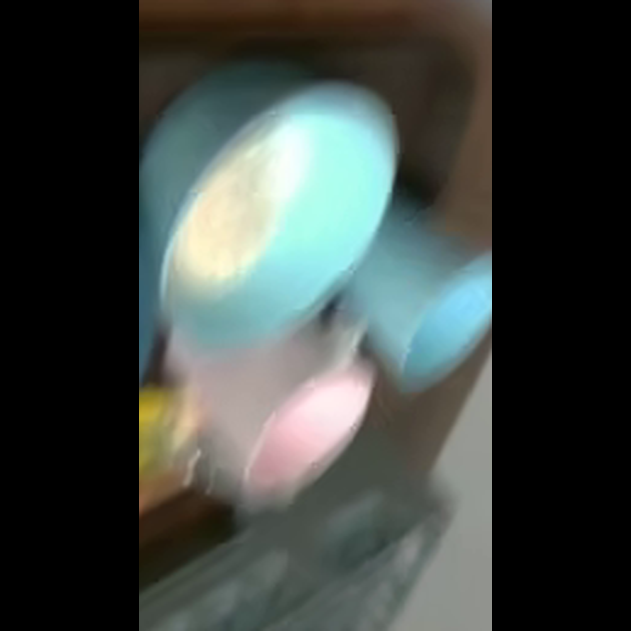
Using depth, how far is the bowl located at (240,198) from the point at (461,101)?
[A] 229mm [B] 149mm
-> B
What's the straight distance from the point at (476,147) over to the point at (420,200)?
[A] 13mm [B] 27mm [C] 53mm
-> C
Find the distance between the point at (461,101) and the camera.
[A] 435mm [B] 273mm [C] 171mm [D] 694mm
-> A
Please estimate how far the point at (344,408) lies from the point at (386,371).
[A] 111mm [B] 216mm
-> B
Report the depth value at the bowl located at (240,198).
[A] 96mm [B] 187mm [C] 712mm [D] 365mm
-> D
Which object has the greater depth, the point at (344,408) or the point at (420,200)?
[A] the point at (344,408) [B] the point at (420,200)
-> B
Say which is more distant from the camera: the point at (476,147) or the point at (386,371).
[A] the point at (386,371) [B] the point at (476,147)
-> A
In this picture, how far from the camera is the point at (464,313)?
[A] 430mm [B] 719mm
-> A
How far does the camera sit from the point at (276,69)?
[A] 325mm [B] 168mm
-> A
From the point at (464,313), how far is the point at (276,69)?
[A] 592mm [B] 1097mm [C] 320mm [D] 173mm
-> D
